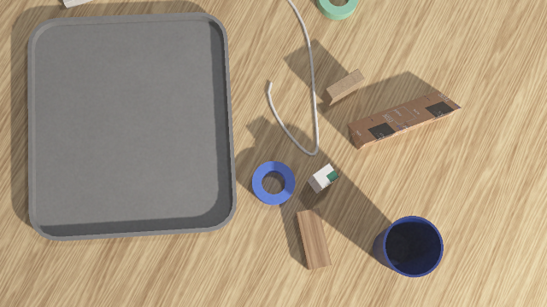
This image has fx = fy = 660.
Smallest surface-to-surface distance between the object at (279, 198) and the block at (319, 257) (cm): 2.1
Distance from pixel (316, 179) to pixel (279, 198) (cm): 6.5
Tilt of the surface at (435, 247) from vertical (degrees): 6
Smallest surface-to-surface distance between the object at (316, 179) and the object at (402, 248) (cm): 8.6
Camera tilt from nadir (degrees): 10
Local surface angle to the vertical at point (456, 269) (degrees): 90
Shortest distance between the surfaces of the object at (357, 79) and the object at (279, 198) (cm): 10.4
